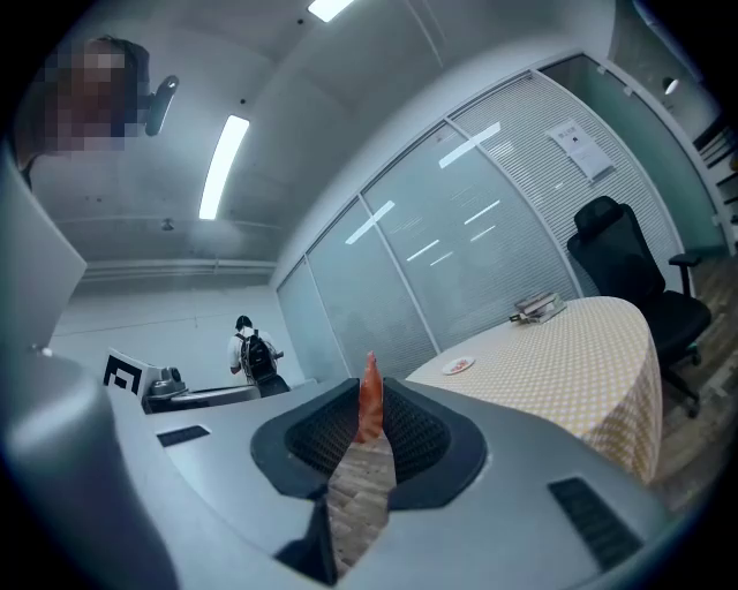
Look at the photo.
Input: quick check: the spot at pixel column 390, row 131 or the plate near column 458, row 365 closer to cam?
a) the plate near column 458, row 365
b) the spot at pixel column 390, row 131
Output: a)
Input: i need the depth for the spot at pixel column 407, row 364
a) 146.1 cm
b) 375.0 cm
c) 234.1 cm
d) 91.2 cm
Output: a)
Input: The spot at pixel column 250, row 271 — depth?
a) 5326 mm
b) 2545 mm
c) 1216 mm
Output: b)
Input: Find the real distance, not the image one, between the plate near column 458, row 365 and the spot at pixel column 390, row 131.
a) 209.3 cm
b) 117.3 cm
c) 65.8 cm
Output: a)
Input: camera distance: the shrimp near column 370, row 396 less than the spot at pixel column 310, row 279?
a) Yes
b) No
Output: a)
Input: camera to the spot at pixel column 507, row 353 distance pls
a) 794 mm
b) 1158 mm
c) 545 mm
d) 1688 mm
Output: c)
